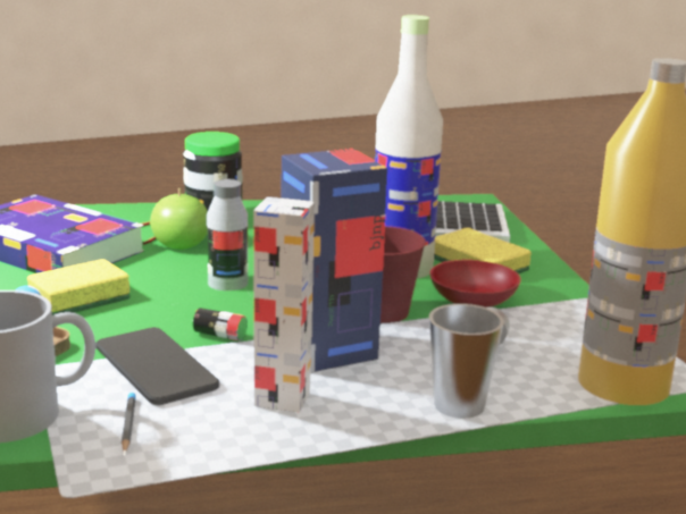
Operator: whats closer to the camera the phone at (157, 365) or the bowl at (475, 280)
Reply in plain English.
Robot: Looking at the phone at (157, 365) and the bowl at (475, 280), the camera sits closer to the phone.
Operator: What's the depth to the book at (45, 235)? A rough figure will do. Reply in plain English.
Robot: In camera coordinates, the book at (45, 235) has a depth of 123 cm.
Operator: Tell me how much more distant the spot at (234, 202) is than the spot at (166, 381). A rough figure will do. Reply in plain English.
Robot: The camera's distance to the spot at (234, 202) is greater than its distance to the spot at (166, 381) by 20 cm.
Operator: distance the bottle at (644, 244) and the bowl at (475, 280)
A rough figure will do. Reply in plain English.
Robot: In the real scene, the bottle at (644, 244) and the bowl at (475, 280) are separated by 33 cm, point to point.
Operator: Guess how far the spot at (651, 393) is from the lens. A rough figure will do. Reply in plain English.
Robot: Looking through the camera, the spot at (651, 393) is about 95 cm away.
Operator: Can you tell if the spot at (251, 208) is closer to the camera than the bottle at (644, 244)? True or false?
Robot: false
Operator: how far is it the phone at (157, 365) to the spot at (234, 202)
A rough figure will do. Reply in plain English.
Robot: A string stretched from the phone at (157, 365) to the spot at (234, 202) would measure 24 cm.
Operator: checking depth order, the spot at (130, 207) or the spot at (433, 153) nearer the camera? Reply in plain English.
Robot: Between the spot at (130, 207) and the spot at (433, 153), the lens is nearest to the spot at (433, 153).
